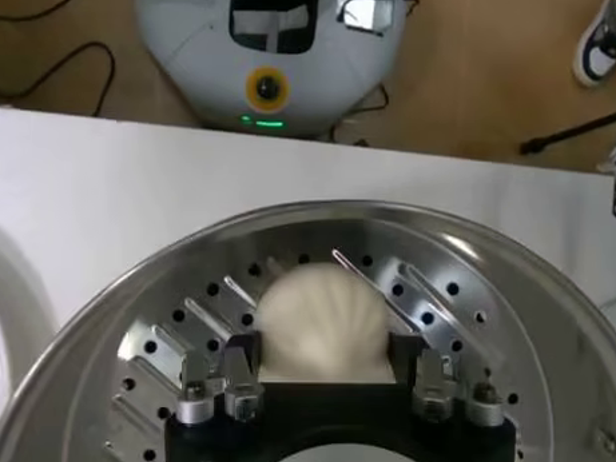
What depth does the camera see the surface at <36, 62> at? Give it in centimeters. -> 106.6 centimeters
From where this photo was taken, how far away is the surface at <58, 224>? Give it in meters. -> 0.362 meters
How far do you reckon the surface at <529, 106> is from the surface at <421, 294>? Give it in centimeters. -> 119.9 centimeters
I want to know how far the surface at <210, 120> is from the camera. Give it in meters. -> 0.947 meters
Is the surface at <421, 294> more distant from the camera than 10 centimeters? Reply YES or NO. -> YES
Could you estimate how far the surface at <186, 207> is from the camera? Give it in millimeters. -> 377 millimeters
